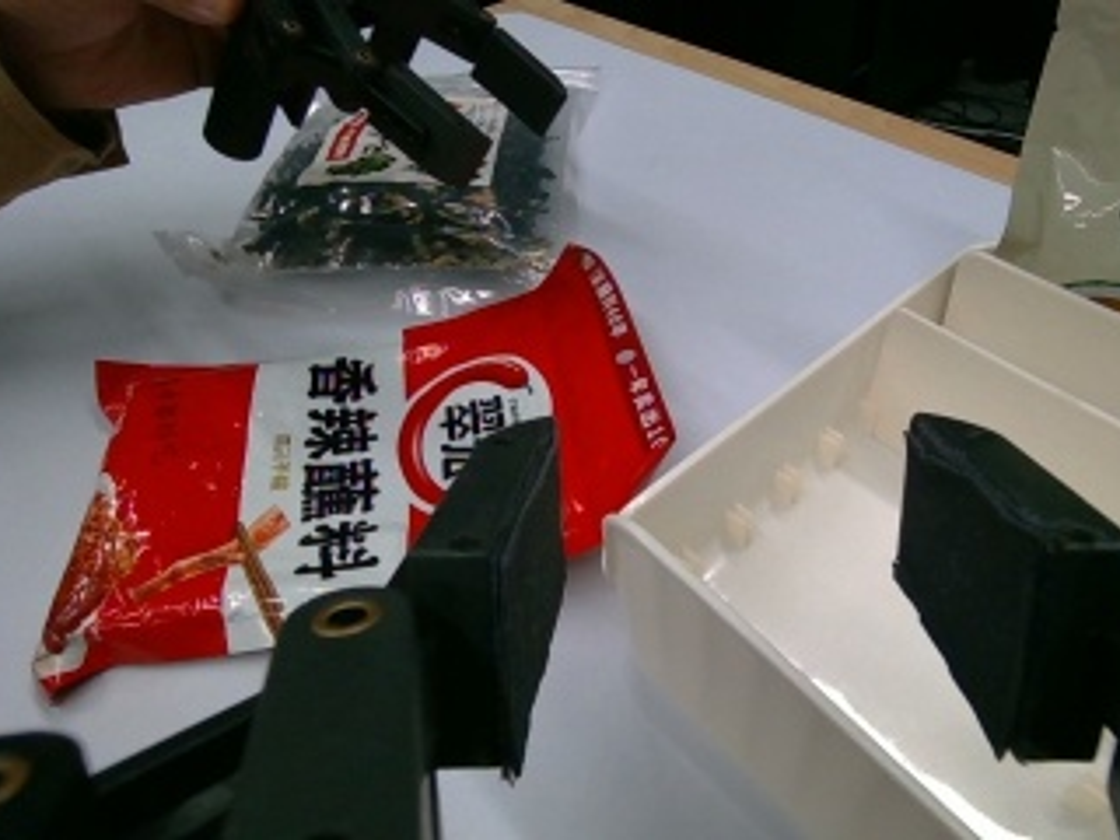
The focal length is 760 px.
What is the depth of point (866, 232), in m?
0.40
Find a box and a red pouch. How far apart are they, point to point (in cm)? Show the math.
Box: pixel (799, 621), depth ≈ 24.6 cm
Red pouch: pixel (285, 463), depth ≈ 28.5 cm
Difference across the image ≈ 19.3 cm
Depth difference = 28.5 − 24.6 = 3.9 cm
Distance = √(difference across the image² + depth difference²) = √(19.3² + 3.9²) = 19.7 cm
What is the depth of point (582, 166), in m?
0.46
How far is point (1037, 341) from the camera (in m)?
0.28
